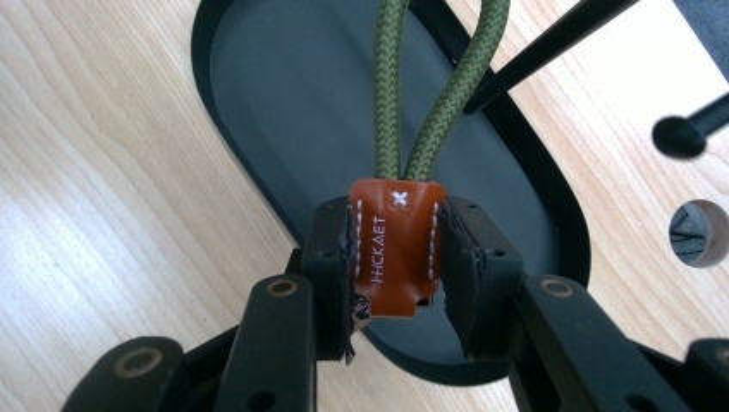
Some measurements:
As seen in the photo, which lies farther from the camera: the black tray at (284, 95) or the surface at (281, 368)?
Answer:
black tray at (284, 95)
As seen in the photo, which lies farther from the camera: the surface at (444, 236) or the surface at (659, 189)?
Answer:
surface at (659, 189)
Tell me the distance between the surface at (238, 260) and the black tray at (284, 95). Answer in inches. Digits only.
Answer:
4.3
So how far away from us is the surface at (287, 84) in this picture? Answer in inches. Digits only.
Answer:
9.5
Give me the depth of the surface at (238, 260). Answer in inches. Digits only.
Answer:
9.2
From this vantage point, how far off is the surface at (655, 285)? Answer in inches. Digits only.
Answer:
10.1
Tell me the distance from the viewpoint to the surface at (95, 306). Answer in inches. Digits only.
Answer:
8.9
